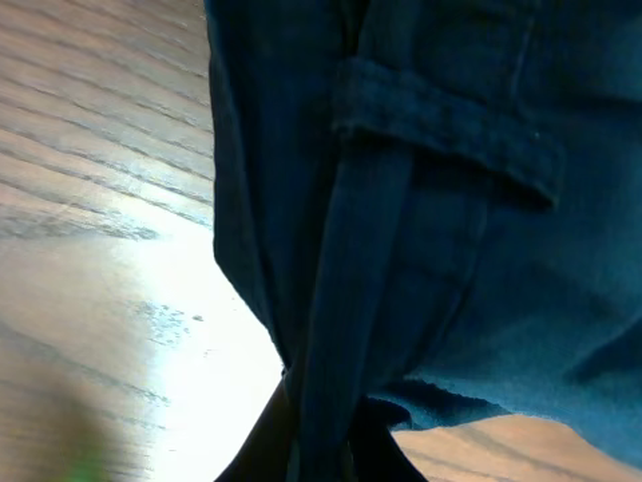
How much distance separates the camera from the spot at [44, 34]?

11.9 cm

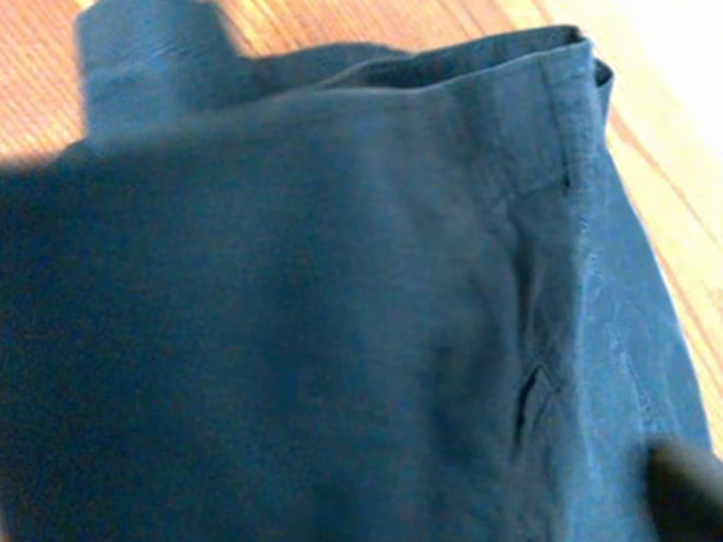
How much distance separates the camera from the spot at [104, 172]?

23.8 cm

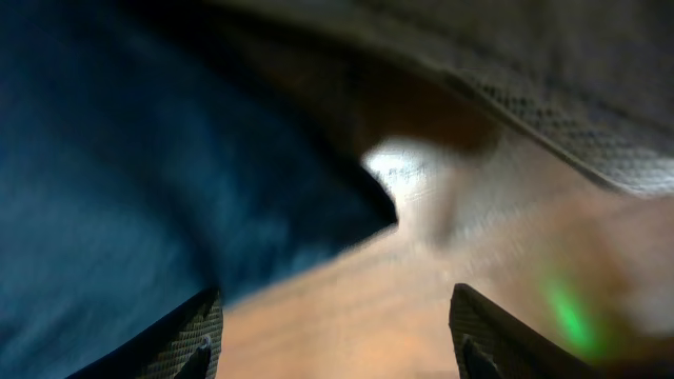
How much distance separates the camera from the spot at [262, 332]?

14.0 cm

